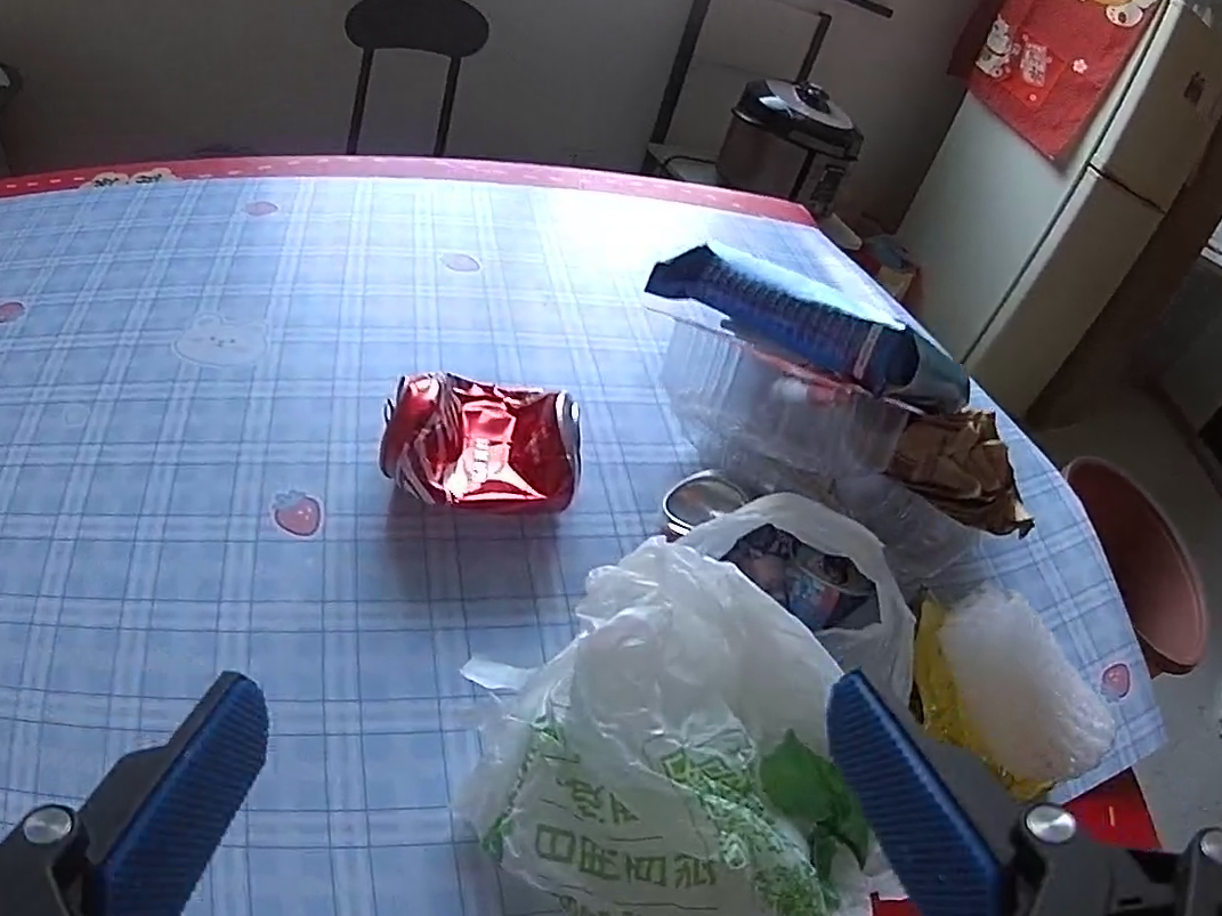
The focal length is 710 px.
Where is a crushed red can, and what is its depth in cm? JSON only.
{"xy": [459, 439], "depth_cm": 36.0}
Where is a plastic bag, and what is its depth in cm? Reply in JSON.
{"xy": [642, 769], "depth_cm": 20.4}
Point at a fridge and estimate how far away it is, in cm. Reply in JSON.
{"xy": [1022, 244], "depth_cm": 136.8}
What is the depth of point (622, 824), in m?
0.22
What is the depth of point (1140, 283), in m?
1.45
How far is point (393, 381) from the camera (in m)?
0.42
